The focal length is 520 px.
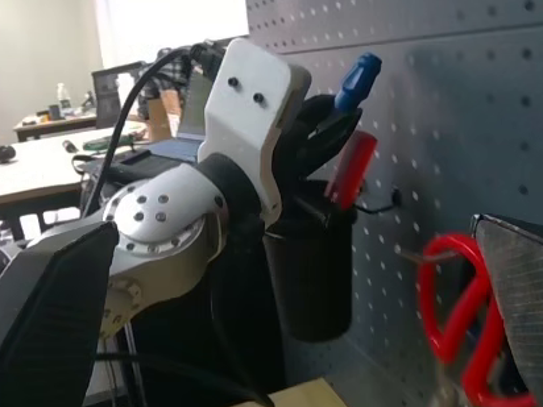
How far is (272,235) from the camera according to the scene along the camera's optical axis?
1.196ft

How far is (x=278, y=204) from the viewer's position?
1.028 feet

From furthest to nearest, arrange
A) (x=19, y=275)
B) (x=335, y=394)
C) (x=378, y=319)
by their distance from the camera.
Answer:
(x=335, y=394), (x=378, y=319), (x=19, y=275)

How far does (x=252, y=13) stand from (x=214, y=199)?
1.330 feet

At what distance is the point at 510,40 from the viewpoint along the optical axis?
26.6 centimetres

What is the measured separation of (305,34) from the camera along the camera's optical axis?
0.494 meters

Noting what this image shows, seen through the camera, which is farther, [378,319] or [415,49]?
[378,319]

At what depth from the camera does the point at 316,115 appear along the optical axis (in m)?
0.348

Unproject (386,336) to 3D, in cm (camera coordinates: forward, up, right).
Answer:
(46.4, -11.7, 10.1)

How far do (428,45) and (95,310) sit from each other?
0.292 m

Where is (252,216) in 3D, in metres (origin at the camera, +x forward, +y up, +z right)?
(0.300, -0.008, -0.011)

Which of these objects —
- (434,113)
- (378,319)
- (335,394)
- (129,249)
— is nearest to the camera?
(129,249)

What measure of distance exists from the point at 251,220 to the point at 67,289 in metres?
0.221

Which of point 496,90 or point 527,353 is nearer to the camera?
point 527,353

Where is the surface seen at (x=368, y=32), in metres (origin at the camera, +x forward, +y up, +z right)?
(0.387, 0.128, 0.072)

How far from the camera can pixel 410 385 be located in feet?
1.447

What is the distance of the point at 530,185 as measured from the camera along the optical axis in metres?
0.274

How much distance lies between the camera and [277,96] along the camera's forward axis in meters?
0.271

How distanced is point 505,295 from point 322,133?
0.254 metres

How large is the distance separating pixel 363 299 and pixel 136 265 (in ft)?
0.963

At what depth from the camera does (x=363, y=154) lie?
37.7 cm

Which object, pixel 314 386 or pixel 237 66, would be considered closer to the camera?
pixel 237 66

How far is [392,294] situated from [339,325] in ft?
0.208
